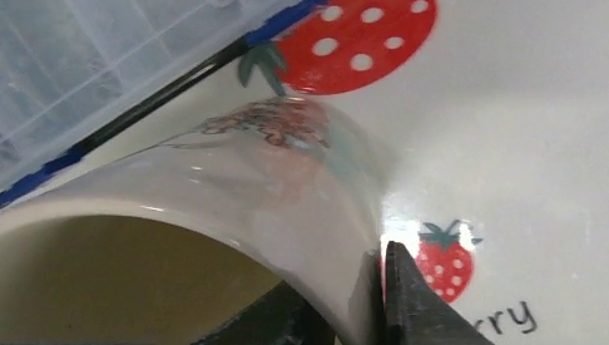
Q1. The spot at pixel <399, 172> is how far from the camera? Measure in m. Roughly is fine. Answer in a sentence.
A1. Along the camera's viewing axis, the spot at pixel <399, 172> is 0.22 m out.

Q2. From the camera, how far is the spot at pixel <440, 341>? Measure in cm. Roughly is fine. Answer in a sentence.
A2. The estimated depth of the spot at pixel <440, 341> from the camera is 8 cm.

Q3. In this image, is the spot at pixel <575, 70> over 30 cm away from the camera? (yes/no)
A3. No

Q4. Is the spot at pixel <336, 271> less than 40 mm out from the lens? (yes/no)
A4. No

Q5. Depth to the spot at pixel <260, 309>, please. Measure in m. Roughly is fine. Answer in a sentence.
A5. The distance between the lens and the spot at pixel <260, 309> is 0.10 m.

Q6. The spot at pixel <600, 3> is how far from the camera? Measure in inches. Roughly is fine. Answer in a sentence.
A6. The estimated depth of the spot at pixel <600, 3> from the camera is 7 in.

